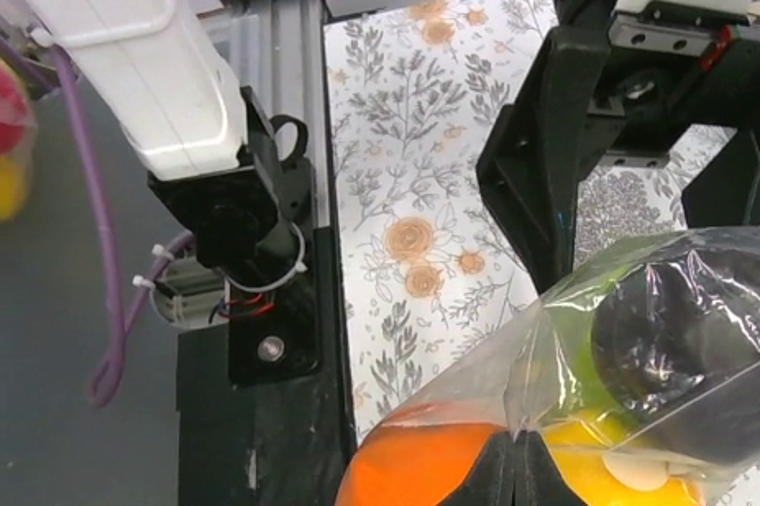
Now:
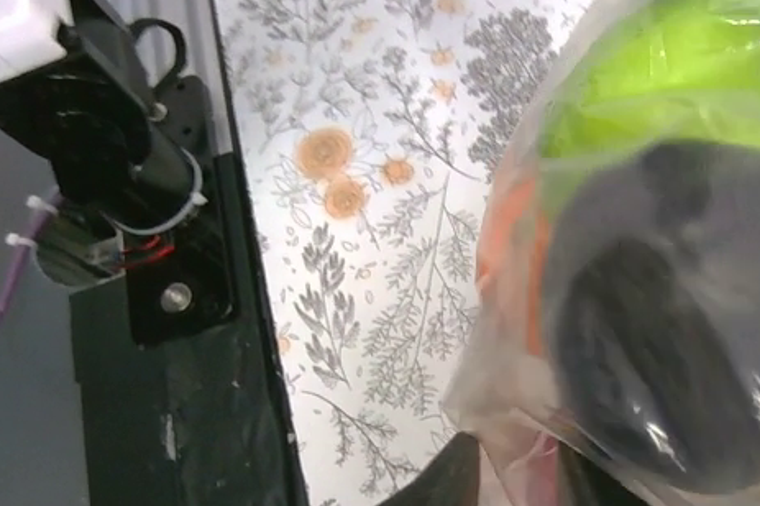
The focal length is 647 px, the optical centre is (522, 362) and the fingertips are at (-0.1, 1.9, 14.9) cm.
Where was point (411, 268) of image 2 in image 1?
[473, 348]
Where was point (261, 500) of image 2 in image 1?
out of view
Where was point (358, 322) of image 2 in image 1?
[424, 390]
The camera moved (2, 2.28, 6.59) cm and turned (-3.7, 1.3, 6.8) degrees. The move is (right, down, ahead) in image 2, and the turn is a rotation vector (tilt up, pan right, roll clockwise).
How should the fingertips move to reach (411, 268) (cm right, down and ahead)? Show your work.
In image 1: (473, 348)
Lens distortion: small
Without the rotation = (473, 348) rotated by (3.7, -1.3, -6.8) degrees = (454, 313)
Parallax in y = 313 - 268 = 45 px
Pixels from centre = 313 - 362 = -49 px
Depth = (focal length * move down - pixels from centre * move ahead) / parallax = (647 * 2.28 - (-49) * 6.59) / 45 = (1475.16 - (-322.91)) / 45 = 1798.07 / 45 = 40.0 cm
Right of the camera = (x - centre x) * depth / focal length = (411 - 522) * 40.0 / 647 = -6.9 cm
Down from the camera = (y - centre y) * depth / focal length = (268 - 362) * 40.0 / 647 = -5.8 cm
Offset = (right, down, depth) - fingertips = (-6.9, -5.8, 40.0) - (-0.1, 1.9, 14.9) = (-6.8, -7.7, 25.1) cm
Between the fingers? no
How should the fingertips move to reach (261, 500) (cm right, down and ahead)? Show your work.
In image 1: out of view, so can't triangulate
Estimated depth ≈ 36.5 cm
Right of the camera = (x - centre x) * depth / focal length = (261 - 522) * 36.5 / 647 = -14.7 cm
Down from the camera = (y - centre y) * depth / focal length = (500 - 362) * 36.5 / 647 = 7.8 cm
Offset = (right, down, depth) - fingertips = (-14.7, 7.8, 36.5) - (-0.1, 1.9, 14.9) = (-14.6, 5.9, 21.6) cm
Between the fingers? no
